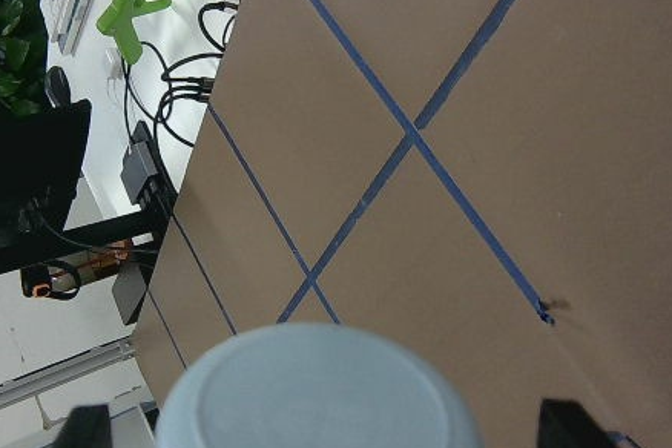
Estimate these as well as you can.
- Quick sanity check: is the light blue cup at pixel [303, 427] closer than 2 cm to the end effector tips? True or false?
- False.
